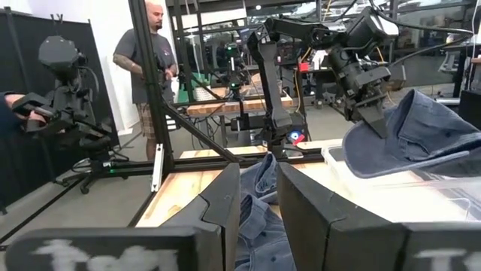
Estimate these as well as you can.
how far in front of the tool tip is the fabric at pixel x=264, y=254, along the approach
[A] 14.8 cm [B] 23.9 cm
B
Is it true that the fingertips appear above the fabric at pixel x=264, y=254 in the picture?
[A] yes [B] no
A
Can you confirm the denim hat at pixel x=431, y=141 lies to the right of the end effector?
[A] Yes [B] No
A
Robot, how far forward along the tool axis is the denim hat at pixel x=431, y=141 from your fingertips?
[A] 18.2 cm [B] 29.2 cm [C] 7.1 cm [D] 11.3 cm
B
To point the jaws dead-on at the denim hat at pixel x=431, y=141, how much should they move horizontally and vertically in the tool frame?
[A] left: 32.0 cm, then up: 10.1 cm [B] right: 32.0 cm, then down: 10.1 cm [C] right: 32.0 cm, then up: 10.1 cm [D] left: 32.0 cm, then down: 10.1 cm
B
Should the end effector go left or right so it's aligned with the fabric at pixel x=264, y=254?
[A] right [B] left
A
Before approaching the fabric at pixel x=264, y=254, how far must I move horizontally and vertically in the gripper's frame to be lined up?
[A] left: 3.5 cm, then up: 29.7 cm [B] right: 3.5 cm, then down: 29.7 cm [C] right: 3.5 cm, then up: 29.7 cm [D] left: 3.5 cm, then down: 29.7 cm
B
